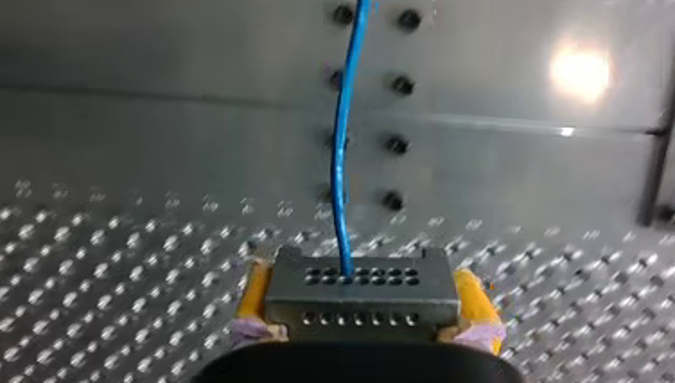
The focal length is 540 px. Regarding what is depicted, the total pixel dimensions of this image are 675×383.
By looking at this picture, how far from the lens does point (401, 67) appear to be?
0.857 ft

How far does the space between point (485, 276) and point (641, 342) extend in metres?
0.098

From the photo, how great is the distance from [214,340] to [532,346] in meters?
0.183

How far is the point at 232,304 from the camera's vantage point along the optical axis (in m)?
0.308

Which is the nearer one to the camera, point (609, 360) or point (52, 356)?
point (609, 360)

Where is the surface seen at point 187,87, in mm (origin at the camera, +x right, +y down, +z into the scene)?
(-74, -51, 272)

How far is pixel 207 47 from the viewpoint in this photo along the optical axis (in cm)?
26.5

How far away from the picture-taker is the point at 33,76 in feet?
0.905

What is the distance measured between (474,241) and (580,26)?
116 mm

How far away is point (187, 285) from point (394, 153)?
13.7 cm

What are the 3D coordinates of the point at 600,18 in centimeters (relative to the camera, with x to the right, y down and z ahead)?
(12.1, -7.9, 24.8)

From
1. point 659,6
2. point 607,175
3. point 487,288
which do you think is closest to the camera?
point 659,6

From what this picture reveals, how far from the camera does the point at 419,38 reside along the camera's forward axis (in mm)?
257

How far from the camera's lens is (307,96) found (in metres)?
0.269

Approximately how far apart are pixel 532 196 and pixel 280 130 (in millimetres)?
133

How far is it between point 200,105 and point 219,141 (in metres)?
0.020

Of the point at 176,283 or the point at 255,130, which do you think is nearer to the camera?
the point at 255,130

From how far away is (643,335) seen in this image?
11.63 inches

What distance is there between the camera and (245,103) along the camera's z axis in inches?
10.71

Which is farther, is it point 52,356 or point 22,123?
point 52,356

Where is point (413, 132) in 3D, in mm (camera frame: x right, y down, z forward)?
(38, -30, 270)

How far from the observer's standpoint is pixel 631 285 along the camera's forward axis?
0.941 feet

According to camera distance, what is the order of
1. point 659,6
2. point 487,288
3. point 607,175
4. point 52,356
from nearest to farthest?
point 659,6 < point 607,175 < point 487,288 < point 52,356
